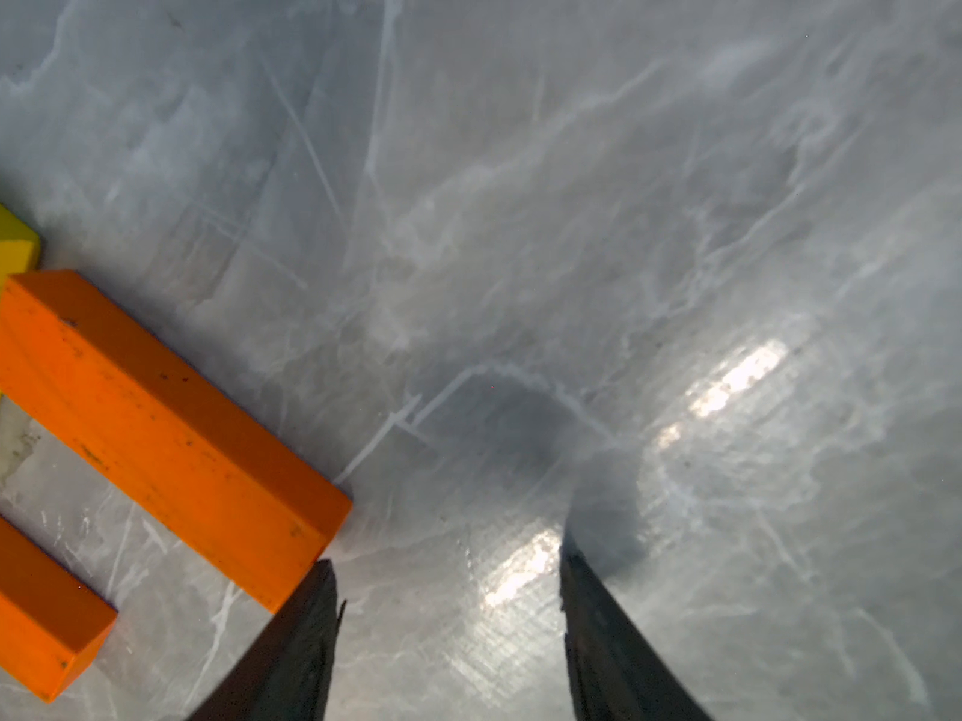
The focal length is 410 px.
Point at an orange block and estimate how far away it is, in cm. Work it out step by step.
Location: (75, 362)
Endpoints: (0, 300), (315, 559)
Span in the image = sqrt((315 - 0)^2 + (559 - 300)^2) = 408 px
True span: about 9.0 cm
Distance from the camera = focal length * true span / span in the image = 410 * 9.0 / 408 = 9.0 cm
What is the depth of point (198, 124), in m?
0.087
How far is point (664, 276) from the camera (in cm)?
7.7
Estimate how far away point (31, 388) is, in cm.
9.6
